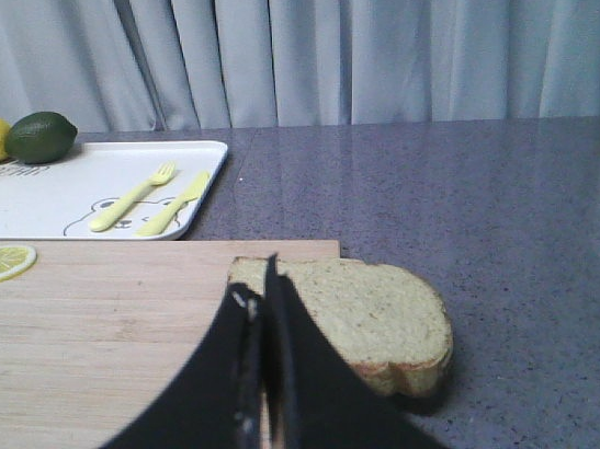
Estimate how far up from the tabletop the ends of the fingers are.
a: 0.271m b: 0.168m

b

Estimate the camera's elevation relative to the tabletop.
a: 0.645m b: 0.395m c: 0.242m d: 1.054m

c

